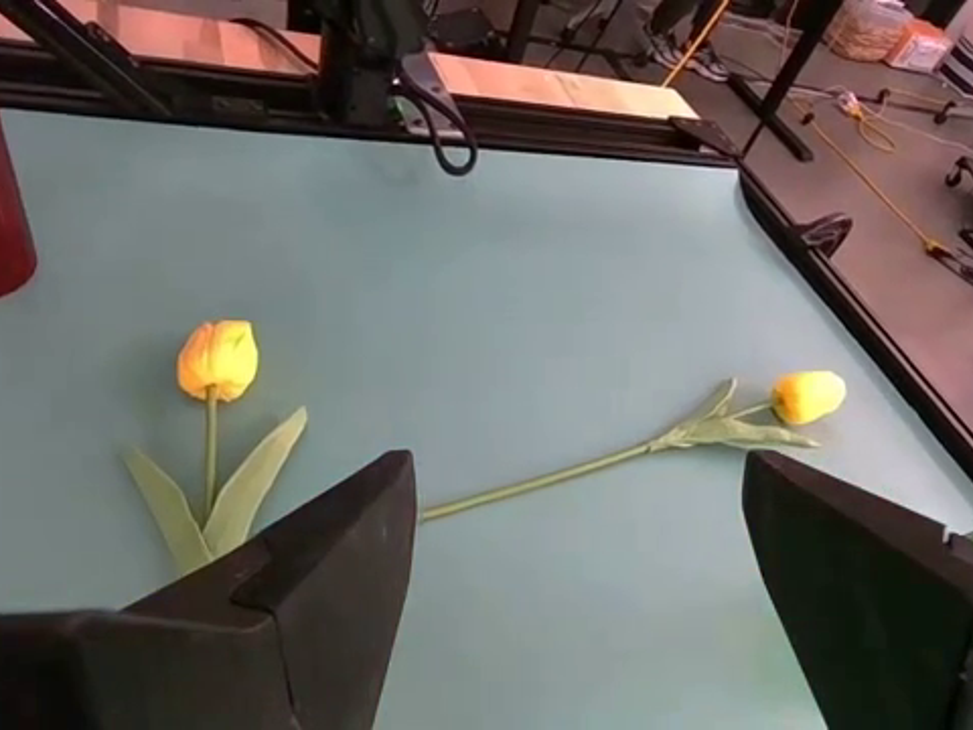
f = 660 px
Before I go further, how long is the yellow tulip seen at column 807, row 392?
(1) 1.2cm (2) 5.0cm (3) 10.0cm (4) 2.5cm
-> 2
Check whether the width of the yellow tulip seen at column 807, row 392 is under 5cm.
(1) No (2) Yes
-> 2
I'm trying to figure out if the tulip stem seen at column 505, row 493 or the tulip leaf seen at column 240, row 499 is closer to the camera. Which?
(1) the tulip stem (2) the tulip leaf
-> 2
